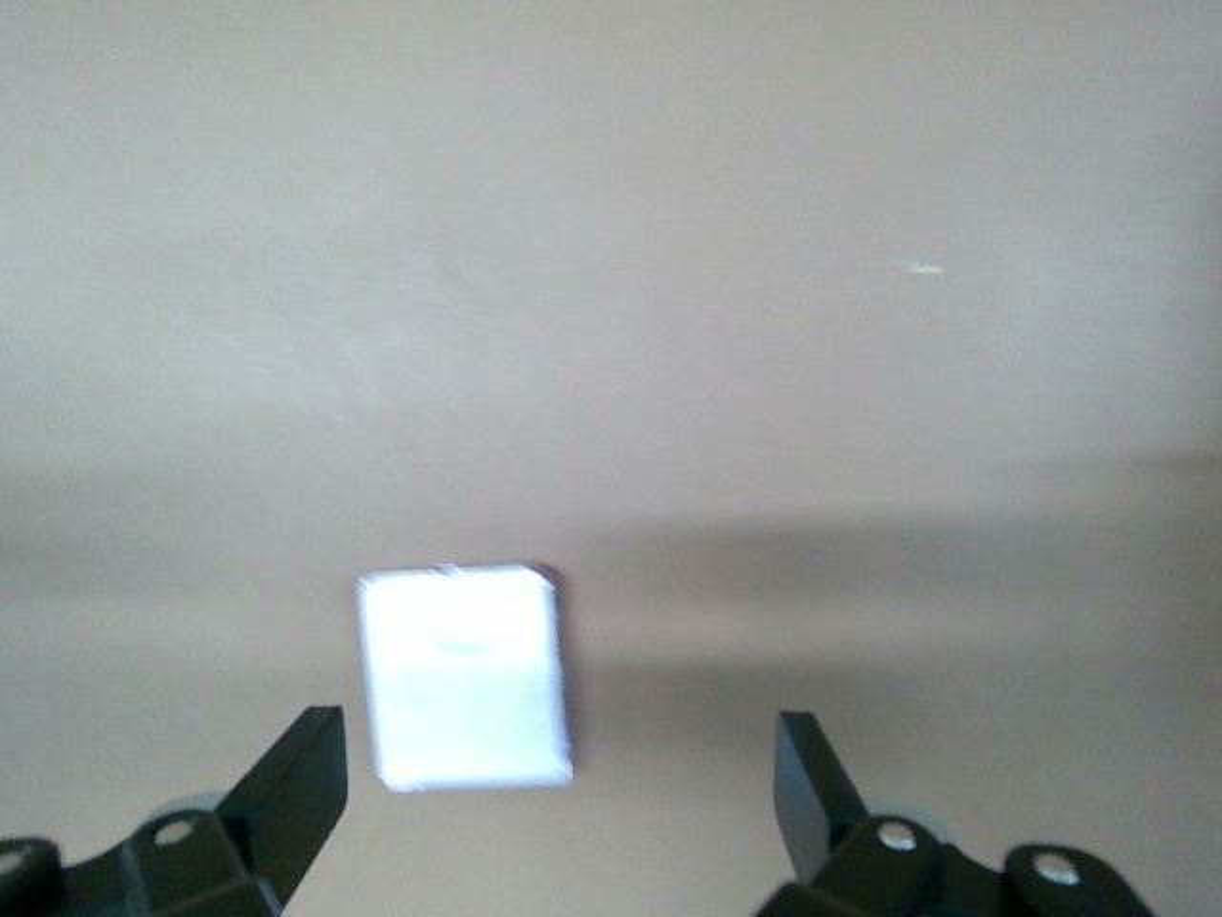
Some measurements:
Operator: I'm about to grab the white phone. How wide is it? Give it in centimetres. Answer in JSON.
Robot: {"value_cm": 8.0}
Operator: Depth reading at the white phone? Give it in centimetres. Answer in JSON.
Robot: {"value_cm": 29.9}
